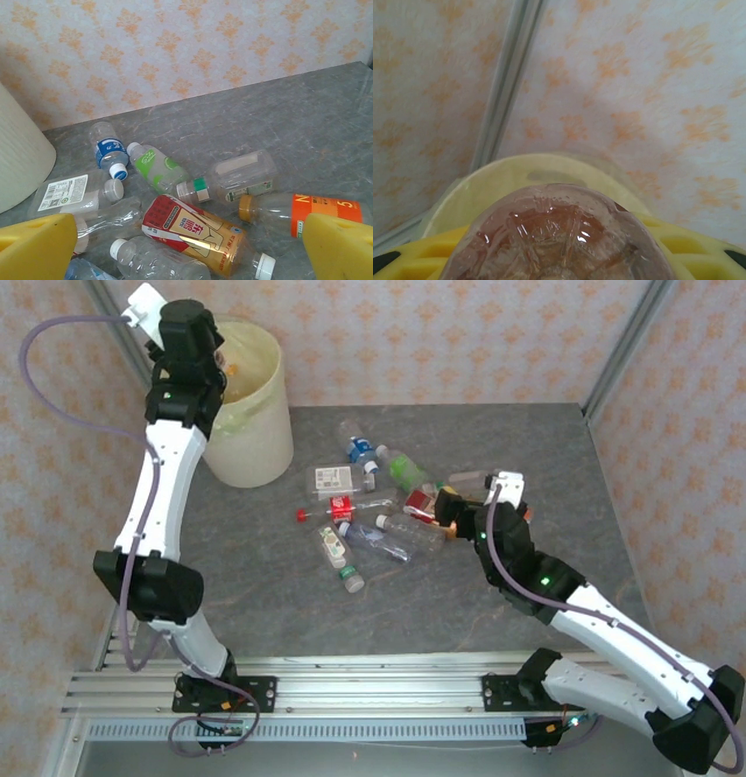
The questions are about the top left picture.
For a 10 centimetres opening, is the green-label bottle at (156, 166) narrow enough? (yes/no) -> yes
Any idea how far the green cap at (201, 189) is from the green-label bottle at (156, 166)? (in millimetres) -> roughly 92 millimetres
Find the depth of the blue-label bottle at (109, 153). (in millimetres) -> roughly 453 millimetres
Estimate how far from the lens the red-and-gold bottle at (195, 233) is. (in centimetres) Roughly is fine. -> roughly 30 centimetres
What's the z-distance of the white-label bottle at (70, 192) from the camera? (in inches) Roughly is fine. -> roughly 17 inches
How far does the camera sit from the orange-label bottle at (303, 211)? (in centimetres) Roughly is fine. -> roughly 29 centimetres
